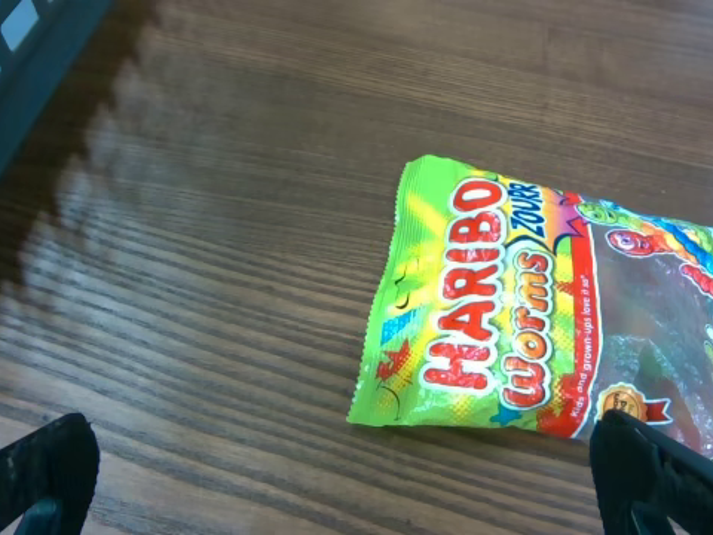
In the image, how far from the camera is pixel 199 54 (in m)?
0.285

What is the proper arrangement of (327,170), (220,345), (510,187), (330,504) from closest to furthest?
(330,504) < (220,345) < (510,187) < (327,170)

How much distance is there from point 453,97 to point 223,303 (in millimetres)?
183

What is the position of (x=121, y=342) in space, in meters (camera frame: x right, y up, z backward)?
(-0.099, -0.032, -0.200)

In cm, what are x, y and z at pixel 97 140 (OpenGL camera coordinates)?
(-13.5, 6.6, -24.7)

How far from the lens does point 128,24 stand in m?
0.291

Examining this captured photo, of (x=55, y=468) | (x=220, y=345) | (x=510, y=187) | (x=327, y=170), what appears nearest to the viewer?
(x=55, y=468)

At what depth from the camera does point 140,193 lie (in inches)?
9.23

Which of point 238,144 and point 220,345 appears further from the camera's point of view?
point 238,144

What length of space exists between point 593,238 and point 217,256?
16.6 cm

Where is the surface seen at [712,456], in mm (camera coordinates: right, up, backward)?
(127, -68, -173)

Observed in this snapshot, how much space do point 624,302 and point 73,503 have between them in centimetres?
19.0

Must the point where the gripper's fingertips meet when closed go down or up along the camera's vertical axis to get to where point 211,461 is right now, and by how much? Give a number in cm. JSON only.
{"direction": "down", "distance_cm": 4.0}

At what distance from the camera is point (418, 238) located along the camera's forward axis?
0.226 meters

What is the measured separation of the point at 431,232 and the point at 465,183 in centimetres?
3.1

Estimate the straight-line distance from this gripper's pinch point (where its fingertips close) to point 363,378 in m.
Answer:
0.106

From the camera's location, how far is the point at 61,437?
81mm

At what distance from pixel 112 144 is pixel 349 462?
196 mm

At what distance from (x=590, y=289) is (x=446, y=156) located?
11.2 centimetres

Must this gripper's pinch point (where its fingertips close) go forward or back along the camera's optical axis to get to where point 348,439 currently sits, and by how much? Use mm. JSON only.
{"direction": "forward", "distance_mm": 97}

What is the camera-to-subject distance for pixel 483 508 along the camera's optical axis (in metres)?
0.186

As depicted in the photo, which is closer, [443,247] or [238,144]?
[443,247]

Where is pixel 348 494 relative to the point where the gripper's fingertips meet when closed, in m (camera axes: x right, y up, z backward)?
(0.000, -0.052, -0.088)

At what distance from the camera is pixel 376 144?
0.265 m

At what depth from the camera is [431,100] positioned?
28.6cm

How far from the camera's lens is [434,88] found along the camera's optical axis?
0.956 feet

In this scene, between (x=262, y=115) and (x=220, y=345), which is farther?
(x=262, y=115)
